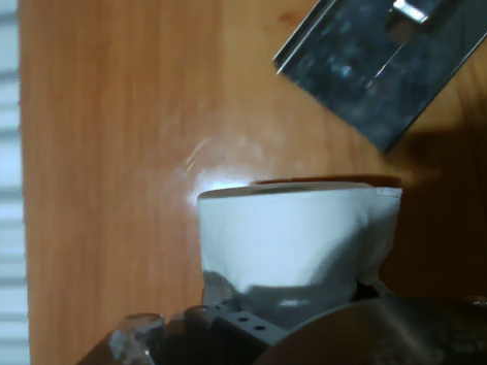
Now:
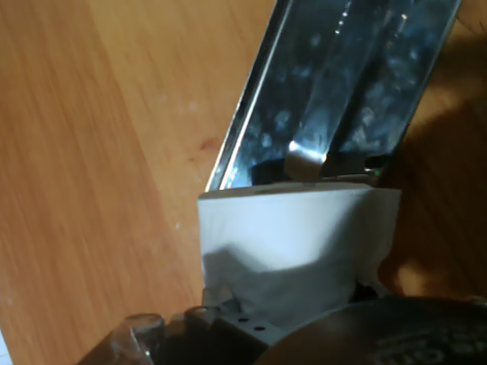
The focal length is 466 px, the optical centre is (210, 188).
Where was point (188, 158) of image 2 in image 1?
[263, 25]
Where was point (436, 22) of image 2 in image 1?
out of view
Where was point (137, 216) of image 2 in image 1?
[196, 68]
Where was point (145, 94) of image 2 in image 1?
out of view
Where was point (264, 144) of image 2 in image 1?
[344, 26]
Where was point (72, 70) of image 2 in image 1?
out of view
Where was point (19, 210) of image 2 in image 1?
[78, 34]
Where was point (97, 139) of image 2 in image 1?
out of view
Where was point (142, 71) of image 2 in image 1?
out of view
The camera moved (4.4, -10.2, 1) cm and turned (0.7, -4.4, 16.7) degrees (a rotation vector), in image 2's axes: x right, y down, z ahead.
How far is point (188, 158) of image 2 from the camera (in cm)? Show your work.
In image 1: (263, 25)
Lens distortion: small
With the camera's turn undone = (263, 25) rotated by (-0.7, 4.4, -16.7) degrees = (250, 17)
Parallax in y = 17 - 158 = -141 px
Pixels from centre = 17 - 188 = -171 px
Depth = (focal length * move down - pixels from centre * move ahead) / parallax = (466 * (-10.2) - (-171) * 1) / (-141) = (-4753.2 - (-171)) / (-141) = -4582.2 / (-141) = 32.5 cm
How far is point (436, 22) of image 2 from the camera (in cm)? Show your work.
In image 1: out of view, so can't triangulate
Depth: about 27.7 cm
